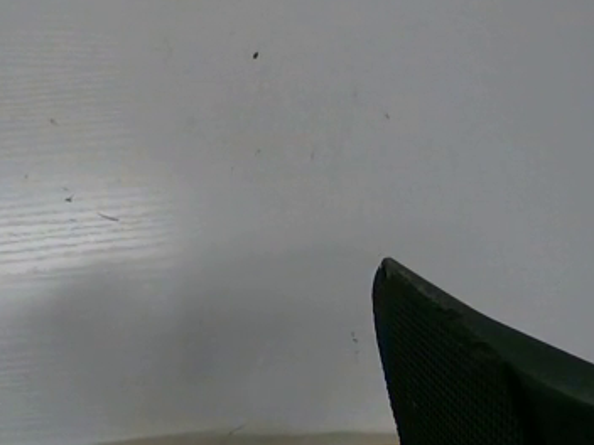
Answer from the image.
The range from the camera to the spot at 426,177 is 38 centimetres.
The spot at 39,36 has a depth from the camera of 33 centimetres.
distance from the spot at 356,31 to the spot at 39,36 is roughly 17 centimetres
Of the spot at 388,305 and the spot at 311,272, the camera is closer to the spot at 388,305.
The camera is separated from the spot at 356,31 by 38 centimetres.
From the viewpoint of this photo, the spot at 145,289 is 33 centimetres away.
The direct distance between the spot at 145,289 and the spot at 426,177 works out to 17 centimetres.
